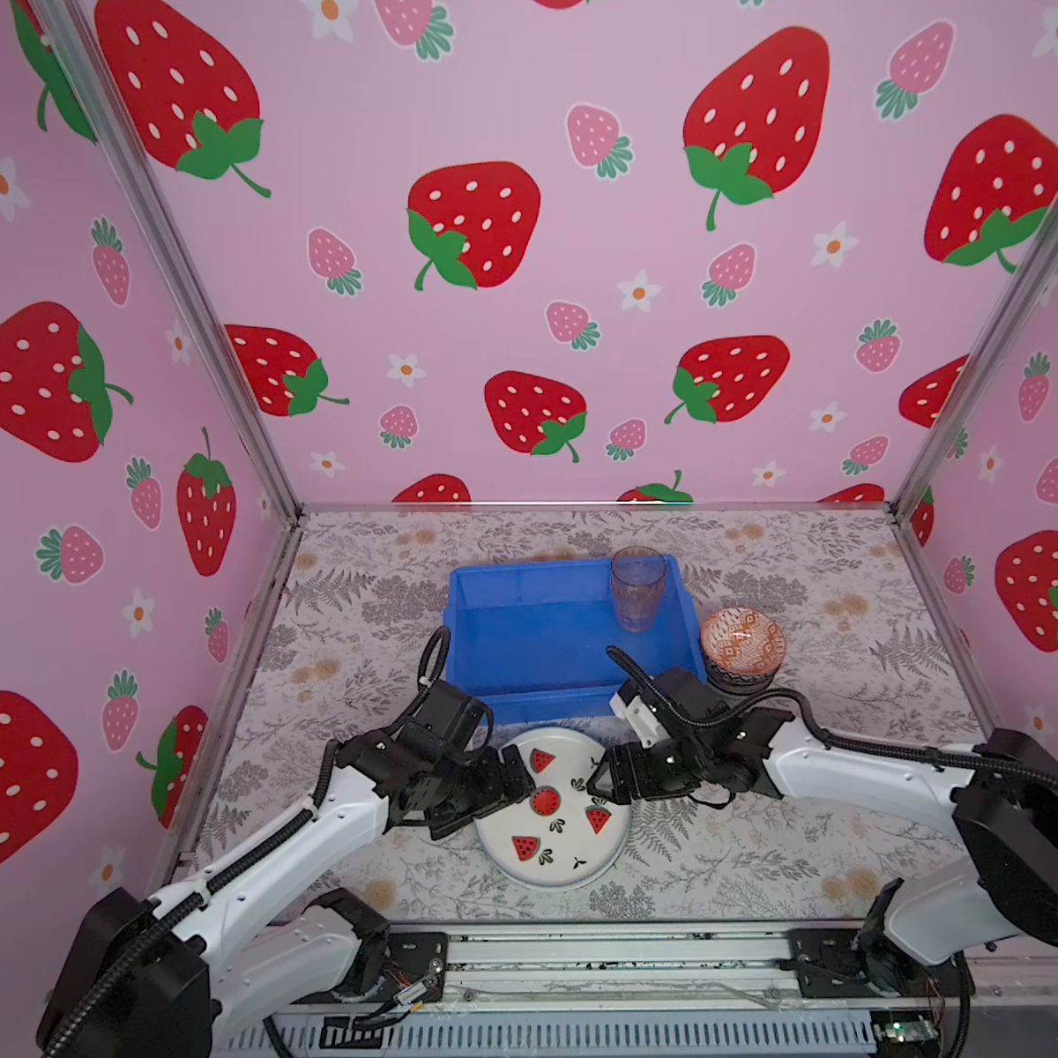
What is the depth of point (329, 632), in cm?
106.6
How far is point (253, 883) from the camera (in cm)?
46.2
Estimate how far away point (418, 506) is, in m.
1.277
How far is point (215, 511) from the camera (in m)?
1.022
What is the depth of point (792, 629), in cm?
106.8
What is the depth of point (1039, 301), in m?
0.925
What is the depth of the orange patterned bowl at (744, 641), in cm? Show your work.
Actual size ~ 11.9 cm
Opposite edges: (702, 641), (787, 641)
Size in the image = 787 - 702 = 85 px
Focal length ~ 640 px
Distance from the camera = focal length * actual size / size in the image = 640 * 11.9 / 85 = 89.6 cm
